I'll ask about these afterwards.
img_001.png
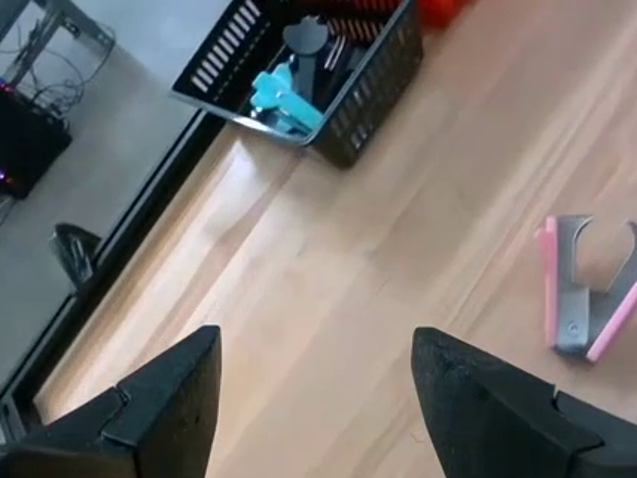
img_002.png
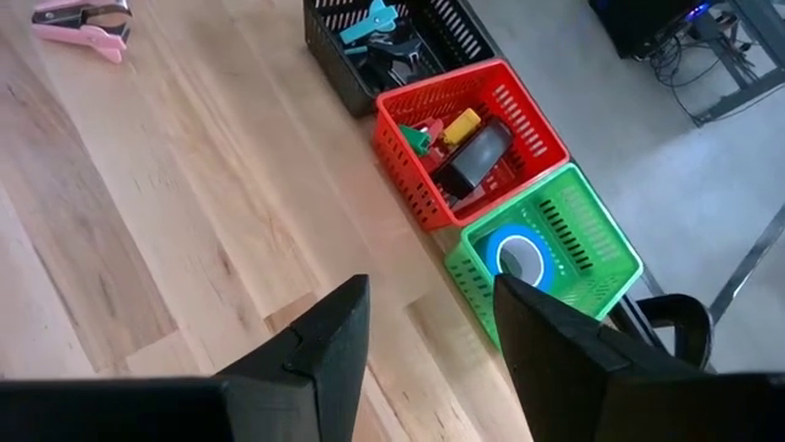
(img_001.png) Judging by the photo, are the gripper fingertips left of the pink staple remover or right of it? left
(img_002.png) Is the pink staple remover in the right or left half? left
